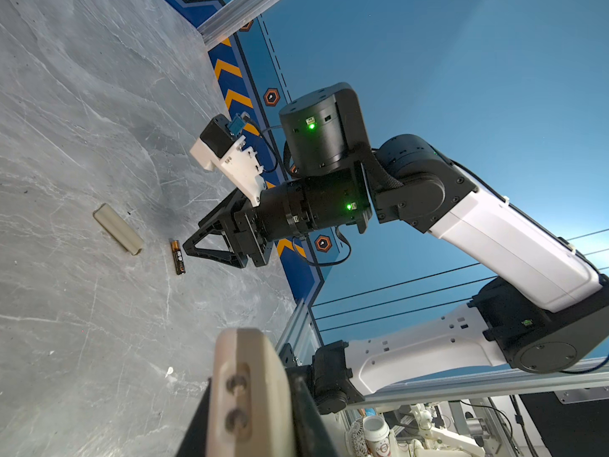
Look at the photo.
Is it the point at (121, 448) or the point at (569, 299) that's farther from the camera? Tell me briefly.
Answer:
The point at (569, 299) is the more distant one.
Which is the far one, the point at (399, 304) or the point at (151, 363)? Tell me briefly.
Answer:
My answer is the point at (399, 304).
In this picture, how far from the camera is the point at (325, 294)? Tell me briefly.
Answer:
I'd say 81.8 cm.
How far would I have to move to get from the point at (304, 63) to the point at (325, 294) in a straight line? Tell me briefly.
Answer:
Roughly 57.2 cm.
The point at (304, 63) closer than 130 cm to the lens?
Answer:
yes
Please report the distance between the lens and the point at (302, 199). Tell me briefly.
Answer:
The depth is 29.9 cm.
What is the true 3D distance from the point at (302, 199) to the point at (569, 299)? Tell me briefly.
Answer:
Straight line: 29.1 cm.
